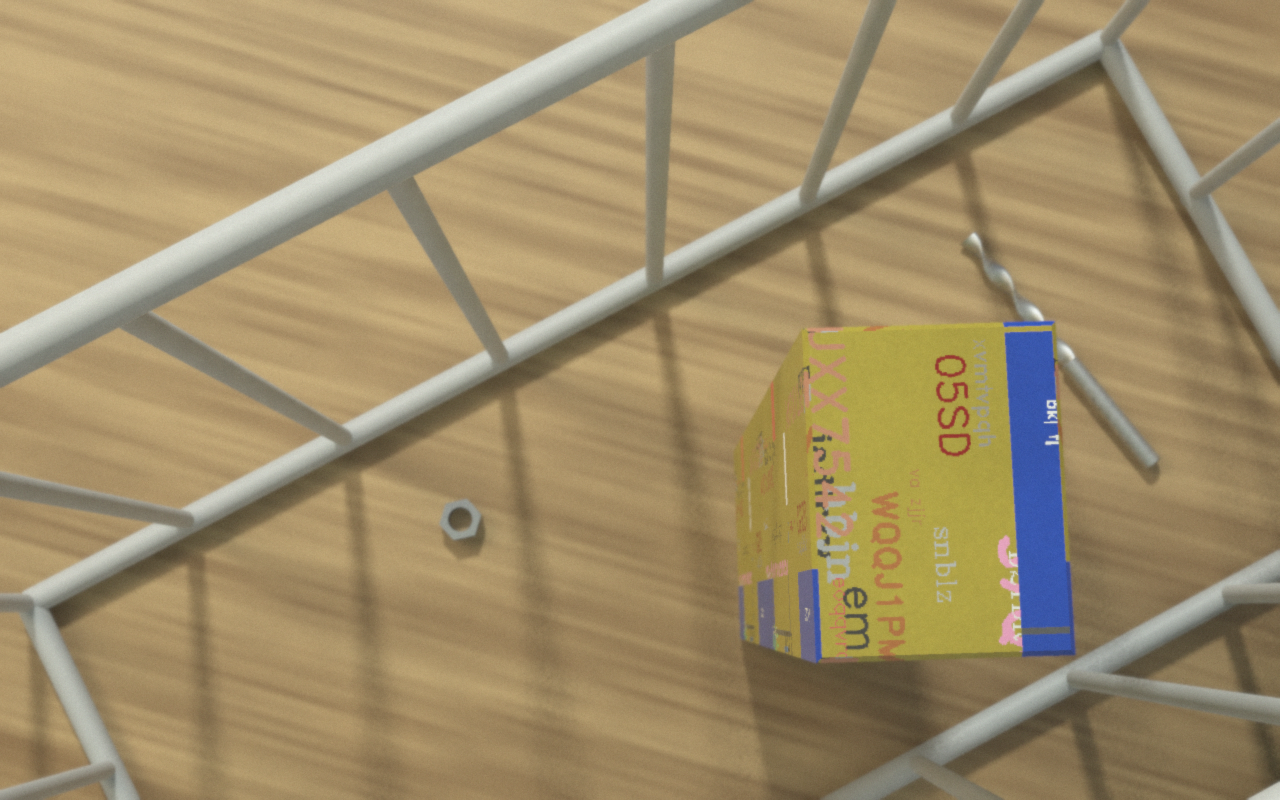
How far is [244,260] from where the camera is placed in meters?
0.248

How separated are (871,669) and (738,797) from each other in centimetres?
4.7

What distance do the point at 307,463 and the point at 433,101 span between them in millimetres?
103

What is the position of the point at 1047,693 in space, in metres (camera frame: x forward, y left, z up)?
(0.430, -0.103, -0.074)

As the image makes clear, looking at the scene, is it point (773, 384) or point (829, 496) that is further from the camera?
point (773, 384)

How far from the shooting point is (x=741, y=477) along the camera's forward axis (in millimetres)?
413

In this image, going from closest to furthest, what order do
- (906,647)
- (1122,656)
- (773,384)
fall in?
(906,647), (773,384), (1122,656)

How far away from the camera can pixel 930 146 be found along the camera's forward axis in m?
0.450

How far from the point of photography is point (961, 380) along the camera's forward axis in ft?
0.814

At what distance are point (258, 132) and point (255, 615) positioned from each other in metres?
0.128

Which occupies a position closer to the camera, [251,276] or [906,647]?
[906,647]

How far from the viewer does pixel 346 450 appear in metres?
0.440

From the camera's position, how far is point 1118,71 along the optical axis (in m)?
0.450

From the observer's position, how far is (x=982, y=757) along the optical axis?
1.432 ft

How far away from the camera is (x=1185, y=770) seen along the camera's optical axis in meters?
0.436

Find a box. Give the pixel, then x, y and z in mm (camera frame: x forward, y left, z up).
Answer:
(907,497), at (246, -38, -14)

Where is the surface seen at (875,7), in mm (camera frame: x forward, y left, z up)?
(302, -42, 69)

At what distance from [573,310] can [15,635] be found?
0.167 metres
